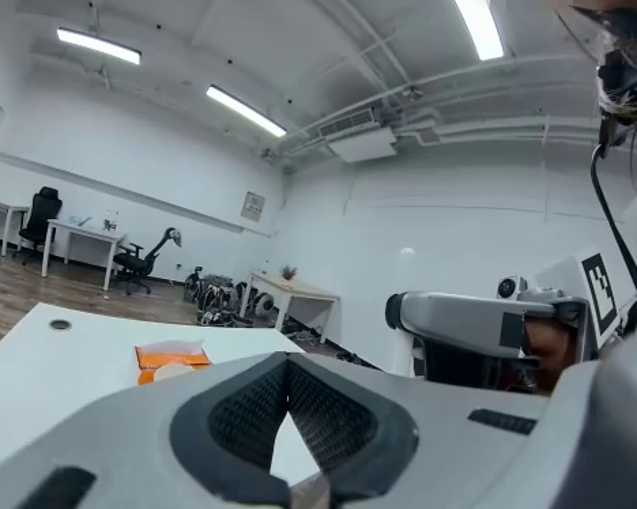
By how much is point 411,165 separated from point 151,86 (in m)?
4.27

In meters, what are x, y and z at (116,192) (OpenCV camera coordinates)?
(-3.255, -1.039, 2.321)

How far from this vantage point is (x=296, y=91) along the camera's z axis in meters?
2.49

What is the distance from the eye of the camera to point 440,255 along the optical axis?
225.0 centimetres

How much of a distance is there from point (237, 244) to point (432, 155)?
373.5 cm

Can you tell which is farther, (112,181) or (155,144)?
(155,144)

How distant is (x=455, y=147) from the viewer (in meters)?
2.31

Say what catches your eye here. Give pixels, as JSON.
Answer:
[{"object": "cup", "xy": [164, 374]}]

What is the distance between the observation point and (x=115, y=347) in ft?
1.11

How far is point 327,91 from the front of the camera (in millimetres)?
2429

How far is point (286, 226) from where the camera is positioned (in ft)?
13.90

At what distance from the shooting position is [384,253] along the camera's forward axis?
2.72m

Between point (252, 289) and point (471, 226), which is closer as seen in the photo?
point (471, 226)

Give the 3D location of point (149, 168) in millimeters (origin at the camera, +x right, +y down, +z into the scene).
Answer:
(-2815, -1497, 2612)

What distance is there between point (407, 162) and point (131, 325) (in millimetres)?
3327

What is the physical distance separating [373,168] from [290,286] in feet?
7.33

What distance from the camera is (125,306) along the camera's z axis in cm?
172.4

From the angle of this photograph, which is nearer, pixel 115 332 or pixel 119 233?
pixel 115 332
